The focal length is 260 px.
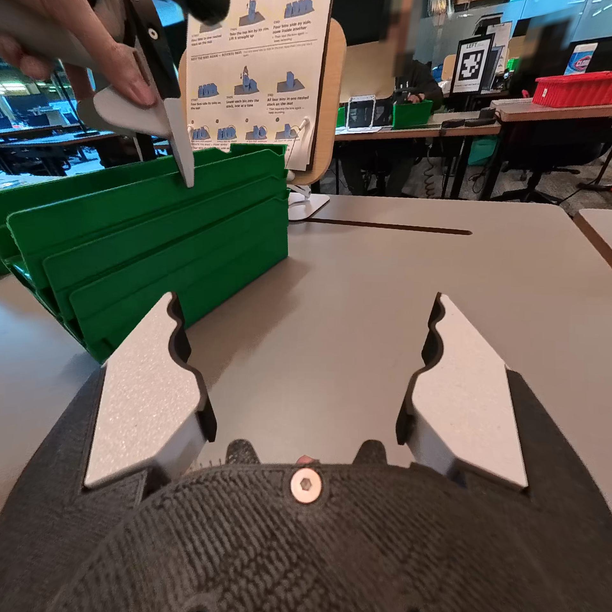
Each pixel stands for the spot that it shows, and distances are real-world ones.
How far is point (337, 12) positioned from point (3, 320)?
6.040ft

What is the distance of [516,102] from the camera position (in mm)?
1475

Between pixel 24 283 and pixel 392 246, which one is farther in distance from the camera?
pixel 392 246

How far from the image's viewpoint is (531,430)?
63 mm

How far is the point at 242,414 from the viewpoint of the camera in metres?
0.22

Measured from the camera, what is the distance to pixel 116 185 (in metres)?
0.28

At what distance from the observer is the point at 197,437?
0.07 m

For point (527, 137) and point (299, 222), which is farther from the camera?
point (527, 137)

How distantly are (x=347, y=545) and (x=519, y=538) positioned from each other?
1.25 inches

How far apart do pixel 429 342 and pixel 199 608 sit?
9.3 centimetres

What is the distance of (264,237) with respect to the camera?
36.2 cm

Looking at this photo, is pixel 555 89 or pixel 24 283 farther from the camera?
pixel 555 89

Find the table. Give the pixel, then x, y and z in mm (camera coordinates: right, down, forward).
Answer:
(381, 298), at (95, -10, 323)

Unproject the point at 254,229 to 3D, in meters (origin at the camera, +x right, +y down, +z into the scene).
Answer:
(-0.068, -0.101, 0.340)

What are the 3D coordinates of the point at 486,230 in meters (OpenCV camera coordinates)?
(0.308, -0.129, 0.439)

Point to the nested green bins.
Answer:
(149, 248)

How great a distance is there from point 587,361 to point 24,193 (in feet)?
1.70

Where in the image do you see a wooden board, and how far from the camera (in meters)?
(333, 102), 0.409 meters

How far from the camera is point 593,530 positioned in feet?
0.15

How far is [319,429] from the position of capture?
0.20 meters
